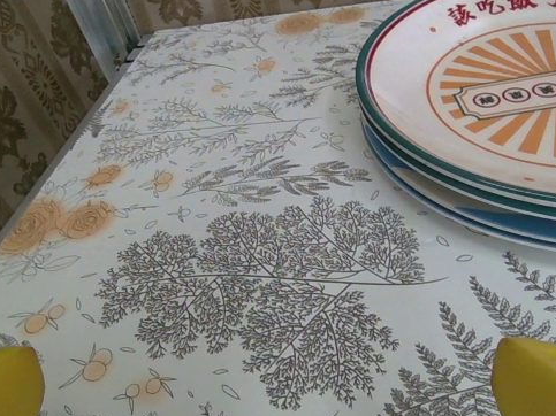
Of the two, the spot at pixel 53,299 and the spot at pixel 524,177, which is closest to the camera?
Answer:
Looks like the spot at pixel 524,177.
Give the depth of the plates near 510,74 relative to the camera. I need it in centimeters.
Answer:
24.1cm.
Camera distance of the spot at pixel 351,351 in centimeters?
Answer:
The depth is 17.8cm.
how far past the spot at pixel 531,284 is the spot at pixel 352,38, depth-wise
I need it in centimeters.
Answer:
Estimated 16.4cm.
